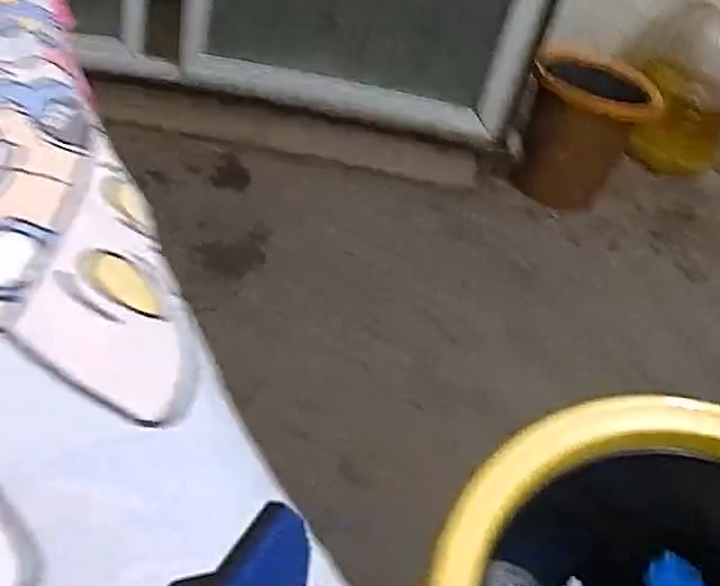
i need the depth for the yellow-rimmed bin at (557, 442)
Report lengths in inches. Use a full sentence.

The yellow-rimmed bin at (557, 442) is at a depth of 12 in.

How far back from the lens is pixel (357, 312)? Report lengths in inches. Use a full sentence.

Pixel (357, 312) lies at roughly 42 in from the camera.

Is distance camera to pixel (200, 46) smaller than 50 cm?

No

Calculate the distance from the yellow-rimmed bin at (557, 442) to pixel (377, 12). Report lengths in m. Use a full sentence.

The real-world distance between the yellow-rimmed bin at (557, 442) and pixel (377, 12) is approximately 0.99 m.

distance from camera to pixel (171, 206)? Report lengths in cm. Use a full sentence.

Pixel (171, 206) sits 119 cm from the camera.

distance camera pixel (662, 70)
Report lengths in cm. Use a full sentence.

The camera sees pixel (662, 70) at a depth of 146 cm.

